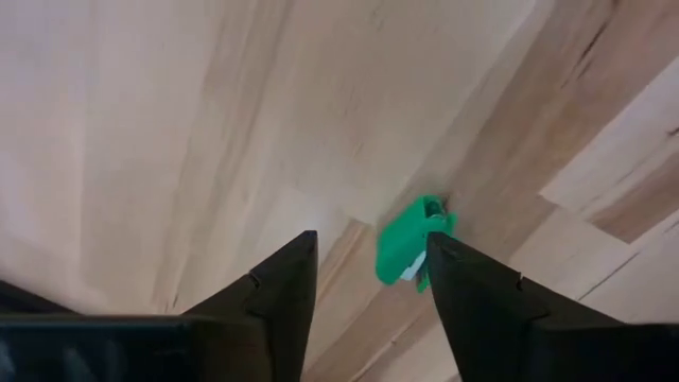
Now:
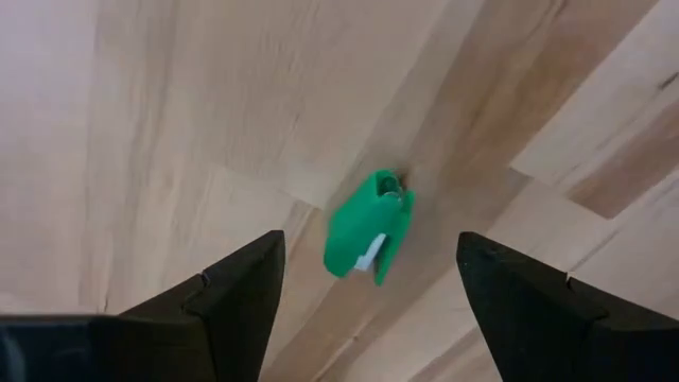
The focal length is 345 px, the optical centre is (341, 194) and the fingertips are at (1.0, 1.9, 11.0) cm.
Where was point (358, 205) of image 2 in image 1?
[404, 224]
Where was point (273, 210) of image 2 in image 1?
[331, 225]
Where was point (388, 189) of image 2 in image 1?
[434, 212]
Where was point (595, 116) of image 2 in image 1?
[614, 155]
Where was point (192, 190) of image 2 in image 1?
[264, 205]
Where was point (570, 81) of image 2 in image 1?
[592, 126]
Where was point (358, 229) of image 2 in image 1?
[405, 244]
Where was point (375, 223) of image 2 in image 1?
[420, 240]
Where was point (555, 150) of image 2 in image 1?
[579, 182]
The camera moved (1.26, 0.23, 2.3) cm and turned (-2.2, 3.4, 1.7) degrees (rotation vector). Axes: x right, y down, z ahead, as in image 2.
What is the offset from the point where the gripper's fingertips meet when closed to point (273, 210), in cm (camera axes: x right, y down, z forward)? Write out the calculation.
Same point in image 1: (331, 225)
Lens distortion: small
With the camera's turn undone = (331, 225) rotated by (2.2, -3.4, -1.7) degrees = (311, 212)
Parallax in x = 311 - 273 = 38 px
Pixels from centre = 311 - 341 = -30 px
Depth = (focal length · move right - pixels from centre · move ahead) / parallax = (345 · 1.26 - (-30) · 2.3) / 38 = (434.7 - (-69)) / 38 = 503.7 / 38 = 13.3 cm
Right of the camera = (x - centre x) · depth / focal length = (273 - 341) · 13.3 / 345 = -2.6 cm
Down from the camera = (y - centre y) · depth / focal length = (210 - 194) · 13.3 / 345 = 0.6 cm
From the fingertips = (right, down, depth) - fingertips = (-2.6, 0.6, 13.3) - (1.0, 1.9, 11.0) = (-3.6, -1.3, 2.3) cm
Would the fingertips close on that exact spot? no
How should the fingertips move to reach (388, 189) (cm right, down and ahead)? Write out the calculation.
Same point in image 1: (434, 212)
Lens distortion: small
With the camera's turn undone = (434, 212) rotated by (2.2, -3.4, -1.7) degrees = (413, 196)
Parallax in x = 413 - 388 = 25 px
Pixels from centre = 413 - 341 = 72 px
Depth = (focal length · move right - pixels from centre · move ahead) / parallax = (345 · 1.26 - 72 · 2.3) / 25 = (434.7 - 165.6) / 25 = 269.1 / 25 = 10.8 cm
Right of the camera = (x - centre x) · depth / focal length = (388 - 341) · 10.8 / 345 = 1.5 cm
Down from the camera = (y - centre y) · depth / focal length = (189 - 194) · 10.8 / 345 = -0.2 cm
From the fingertips = (right, down, depth) - fingertips = (1.5, -0.2, 10.8) - (1.0, 1.9, 11.0) = (0.5, -2.1, -0.2) cm
Would the fingertips close on that exact spot? no
